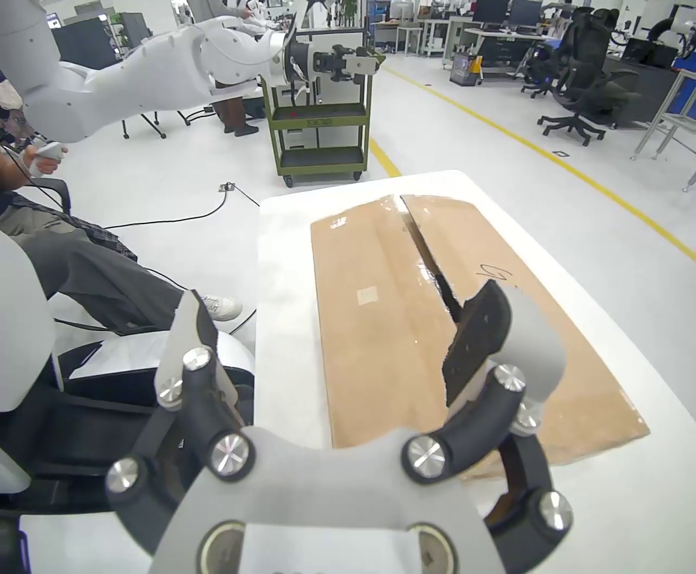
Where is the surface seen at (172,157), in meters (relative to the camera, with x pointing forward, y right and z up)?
(2.322, -1.448, 1.110)

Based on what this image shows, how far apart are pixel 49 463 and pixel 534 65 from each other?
5.78 m

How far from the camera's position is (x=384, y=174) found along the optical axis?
1987mm

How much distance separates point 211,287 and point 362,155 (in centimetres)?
135.8

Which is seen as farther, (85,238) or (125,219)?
(125,219)

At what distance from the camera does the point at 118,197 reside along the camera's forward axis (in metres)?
1.89

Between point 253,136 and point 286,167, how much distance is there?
3.941ft

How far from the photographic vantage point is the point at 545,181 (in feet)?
6.17

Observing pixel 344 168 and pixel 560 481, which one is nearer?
pixel 560 481

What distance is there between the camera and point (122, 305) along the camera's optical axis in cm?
77.8

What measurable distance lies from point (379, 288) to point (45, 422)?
0.69 meters

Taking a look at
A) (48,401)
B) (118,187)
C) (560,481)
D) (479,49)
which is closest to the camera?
(560,481)

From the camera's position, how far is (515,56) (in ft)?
12.79

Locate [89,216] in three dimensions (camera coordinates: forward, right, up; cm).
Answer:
(174.1, -166.3, 44.6)

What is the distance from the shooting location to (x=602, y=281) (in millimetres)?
1213

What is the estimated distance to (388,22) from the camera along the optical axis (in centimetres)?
474.1

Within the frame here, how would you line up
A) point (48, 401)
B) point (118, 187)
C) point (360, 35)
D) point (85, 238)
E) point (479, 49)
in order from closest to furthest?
point (48, 401) < point (85, 238) < point (360, 35) < point (118, 187) < point (479, 49)

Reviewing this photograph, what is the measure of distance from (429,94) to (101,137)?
13.758ft

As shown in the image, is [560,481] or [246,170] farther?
[246,170]

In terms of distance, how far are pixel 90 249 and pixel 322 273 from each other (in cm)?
73.8

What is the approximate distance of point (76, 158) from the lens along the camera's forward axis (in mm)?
2458

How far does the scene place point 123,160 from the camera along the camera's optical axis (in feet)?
7.67

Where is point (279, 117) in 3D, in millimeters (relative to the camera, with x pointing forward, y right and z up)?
(1615, -333, 1027)
